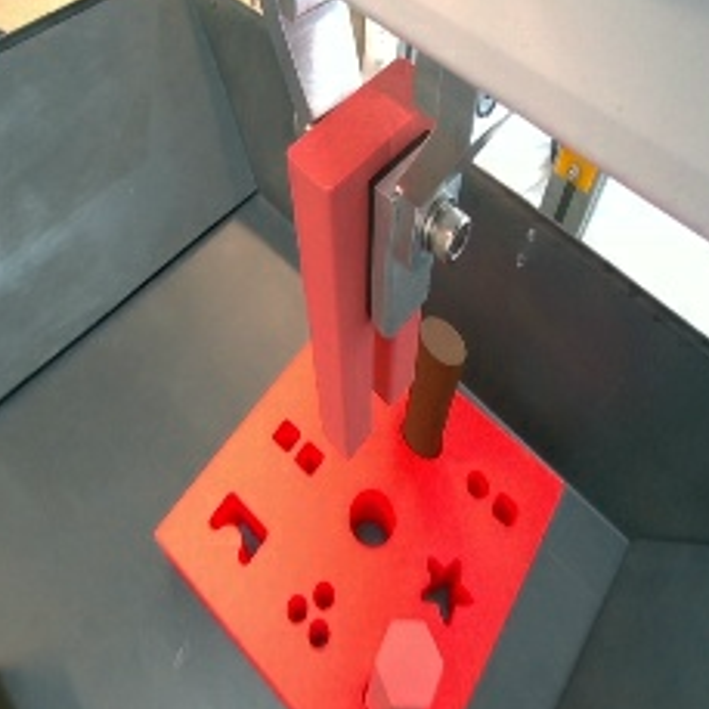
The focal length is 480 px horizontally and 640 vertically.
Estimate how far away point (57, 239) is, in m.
0.481
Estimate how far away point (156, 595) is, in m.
0.391
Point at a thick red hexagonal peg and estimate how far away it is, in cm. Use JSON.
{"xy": [404, 695], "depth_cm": 22.9}
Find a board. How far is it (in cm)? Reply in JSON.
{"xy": [301, 534], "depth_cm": 36.5}
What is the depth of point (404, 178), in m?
0.117
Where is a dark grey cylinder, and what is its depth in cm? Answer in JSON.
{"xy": [428, 394], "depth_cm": 33.9}
